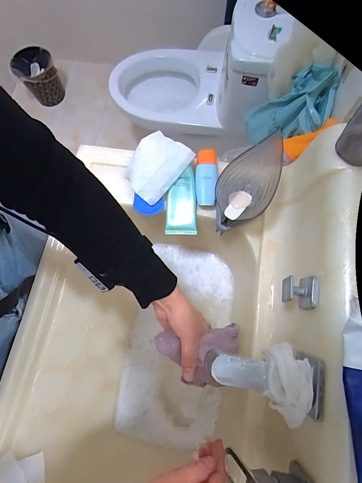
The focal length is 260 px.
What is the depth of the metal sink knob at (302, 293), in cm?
36.4
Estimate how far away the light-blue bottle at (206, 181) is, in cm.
50.7
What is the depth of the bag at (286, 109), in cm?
69.4
